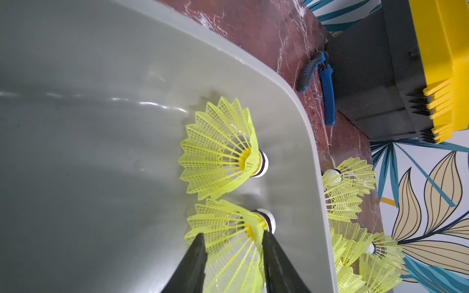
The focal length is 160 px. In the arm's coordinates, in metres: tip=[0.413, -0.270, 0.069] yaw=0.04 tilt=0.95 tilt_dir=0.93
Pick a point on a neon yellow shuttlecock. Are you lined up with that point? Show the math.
Neon yellow shuttlecock: at (381, 278)
Going straight down, the gripper lands at: (200, 226)
Gap right in the picture ≈ 0.348 m
Gap up in the picture ≈ -0.126 m
Picture right, in the arm's axes = (cos(yaw), sin(yaw)) = (cos(0.04), sin(0.04)) = (0.999, 0.040)
Picture up, in the arm's axes = (-sin(yaw), cos(yaw)) = (-0.040, 0.999)
Move = gap right × picture right + gap up × picture up = 0.348 × (0.999, 0.040) + (-0.126) × (-0.040, 0.999) = (0.353, -0.112) m
Goal = tip + move = (0.413, -0.270) + (0.353, -0.112) = (0.766, -0.382) m
Length of the move = √(0.353² + (-0.112)²) = 0.370 m
Lined up (within 0.02 m)? 0.370 ≥ 0.02, so no
